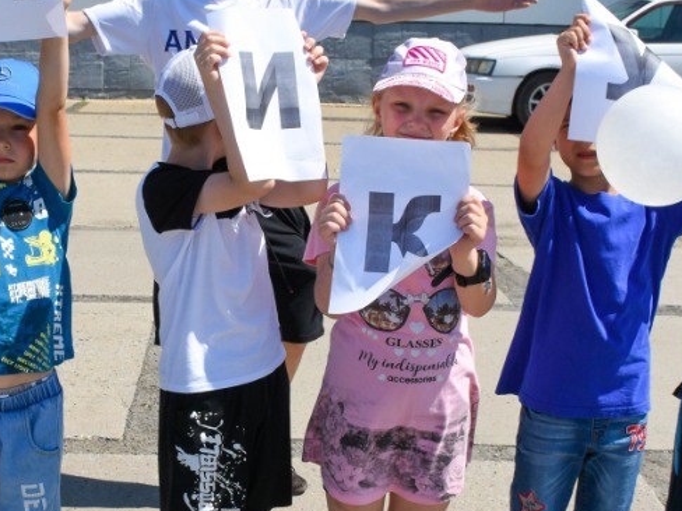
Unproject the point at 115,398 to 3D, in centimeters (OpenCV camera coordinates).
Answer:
(-96, 61, 566)

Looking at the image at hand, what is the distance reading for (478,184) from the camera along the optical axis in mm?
11007

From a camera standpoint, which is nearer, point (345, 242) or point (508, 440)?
point (345, 242)

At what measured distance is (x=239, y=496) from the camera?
3.33 m

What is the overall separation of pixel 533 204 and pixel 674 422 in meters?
2.56

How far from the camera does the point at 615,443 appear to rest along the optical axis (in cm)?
352

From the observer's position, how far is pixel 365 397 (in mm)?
3345

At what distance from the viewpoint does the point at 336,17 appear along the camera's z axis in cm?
460

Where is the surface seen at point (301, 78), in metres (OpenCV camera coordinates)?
(-0.10, -0.41, 3.18)

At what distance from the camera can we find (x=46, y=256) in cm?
332

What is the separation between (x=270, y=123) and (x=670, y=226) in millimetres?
1088

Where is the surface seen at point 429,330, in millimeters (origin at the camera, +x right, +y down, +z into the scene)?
(213, 183, 3339)

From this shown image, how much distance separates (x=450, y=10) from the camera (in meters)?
4.75

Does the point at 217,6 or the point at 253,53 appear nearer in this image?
the point at 253,53

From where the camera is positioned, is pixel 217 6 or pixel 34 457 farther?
pixel 217 6

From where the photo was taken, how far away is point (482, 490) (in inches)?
192

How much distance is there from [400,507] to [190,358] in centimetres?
66

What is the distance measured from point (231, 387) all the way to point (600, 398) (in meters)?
0.93

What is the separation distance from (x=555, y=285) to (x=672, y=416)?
8.14ft

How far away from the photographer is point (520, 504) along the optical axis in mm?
3574

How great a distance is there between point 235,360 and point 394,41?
1325 centimetres

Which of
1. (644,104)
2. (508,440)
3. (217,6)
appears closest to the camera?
(644,104)

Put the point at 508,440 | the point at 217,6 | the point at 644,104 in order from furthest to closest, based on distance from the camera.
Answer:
the point at 508,440 > the point at 217,6 > the point at 644,104
